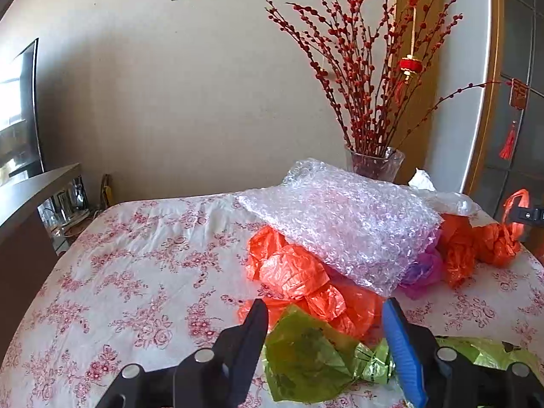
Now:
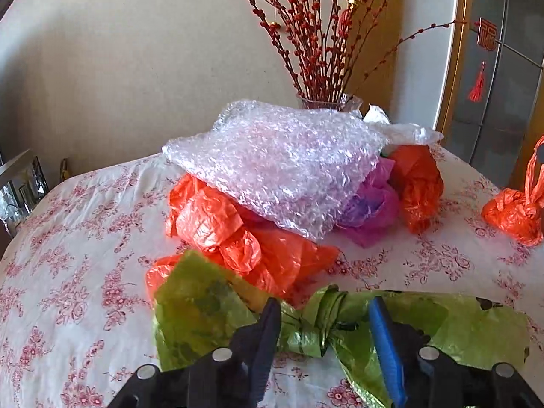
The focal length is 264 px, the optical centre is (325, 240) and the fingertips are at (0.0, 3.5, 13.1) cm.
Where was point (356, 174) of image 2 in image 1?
[417, 246]
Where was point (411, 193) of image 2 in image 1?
[452, 256]
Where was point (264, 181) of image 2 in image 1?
[345, 246]
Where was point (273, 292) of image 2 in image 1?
[353, 334]
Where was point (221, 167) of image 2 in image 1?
[307, 229]
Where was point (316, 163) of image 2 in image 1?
[385, 233]
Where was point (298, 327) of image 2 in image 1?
[371, 363]
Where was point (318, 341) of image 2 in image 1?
[386, 373]
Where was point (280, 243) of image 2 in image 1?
[357, 297]
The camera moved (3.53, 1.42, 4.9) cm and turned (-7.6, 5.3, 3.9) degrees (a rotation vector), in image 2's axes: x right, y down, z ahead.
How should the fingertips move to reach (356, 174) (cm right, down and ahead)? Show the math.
Match in image 1: (417, 246)
Lens distortion: too large to triangulate
Depth by eye ≈ 15.5 cm
Right of the camera = (x - centre x) × depth / focal length = (356 - 325) × 15.5 / 264 = 1.8 cm
Down from the camera = (y - centre y) × depth / focal length = (174 - 240) × 15.5 / 264 = -3.9 cm
Offset = (right, down, depth) - fingertips = (1.8, -3.9, 15.5) - (0.0, 3.5, 13.1) = (1.8, -7.4, 2.4) cm
Between the fingers? no
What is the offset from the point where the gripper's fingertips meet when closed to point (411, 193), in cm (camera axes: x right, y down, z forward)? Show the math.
Match in image 1: (452, 256)
Lens distortion: too large to triangulate
Depth by eye ≈ 20.1 cm
Right of the camera ≈ 6.9 cm
Down from the camera ≈ -3.8 cm
Offset = (right, down, depth) - fingertips = (6.9, -3.8, 20.1) - (0.0, 3.5, 13.1) = (6.9, -7.3, 7.0) cm
Between the fingers? no
